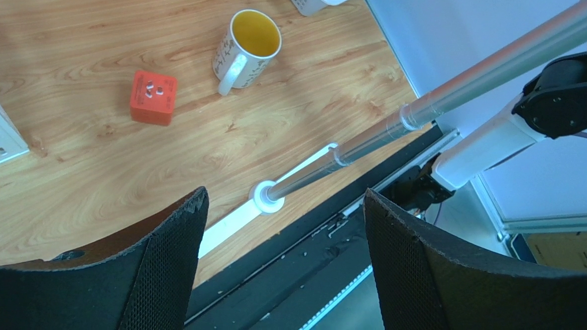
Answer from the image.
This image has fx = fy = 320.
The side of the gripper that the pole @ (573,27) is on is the right.
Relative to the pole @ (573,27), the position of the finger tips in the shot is lower.
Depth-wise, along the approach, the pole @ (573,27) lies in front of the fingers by 7.6cm.
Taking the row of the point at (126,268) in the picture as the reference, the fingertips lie above it.
